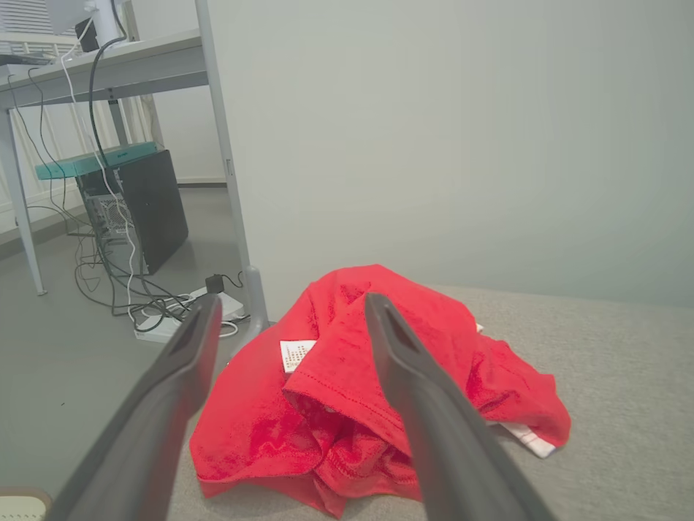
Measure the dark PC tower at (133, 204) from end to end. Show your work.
Real size ≈ 41.0 cm
Edge pixels: (122, 164), (154, 272)
Size in pixels = √((154 - 122)² + (272 - 164)²) = 113 px
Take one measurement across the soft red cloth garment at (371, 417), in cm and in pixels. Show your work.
Real size ≈ 16.0 cm
Edge pixels: (319, 280), (402, 495)
Size in pixels = √((402 - 319)² + (495 - 280)²) = 230 px
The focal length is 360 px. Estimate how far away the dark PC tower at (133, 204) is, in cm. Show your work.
Depth = focal length × real size / size in pixels = 360 × 41.0 / 113 = 130.6 cm
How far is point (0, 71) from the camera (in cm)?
83.2
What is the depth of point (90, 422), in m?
0.770
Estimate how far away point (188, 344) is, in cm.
8.7
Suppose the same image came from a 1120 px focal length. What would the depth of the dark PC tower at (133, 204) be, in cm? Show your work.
Depth = focal length × real size / size in pixels = 1120 × 41.0 / 113 = 406.4 cm
